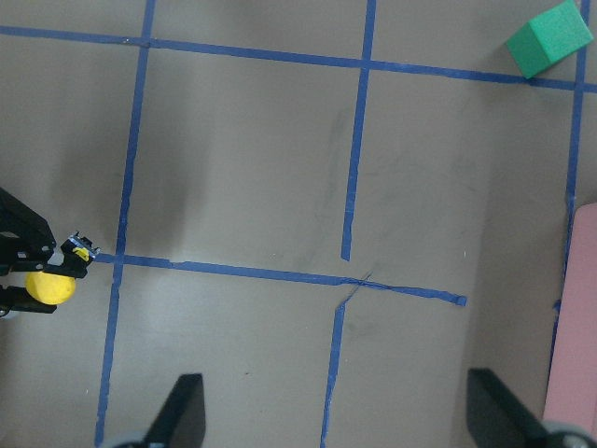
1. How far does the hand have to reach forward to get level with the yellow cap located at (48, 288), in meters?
0.197
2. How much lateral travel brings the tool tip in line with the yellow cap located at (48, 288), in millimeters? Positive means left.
221
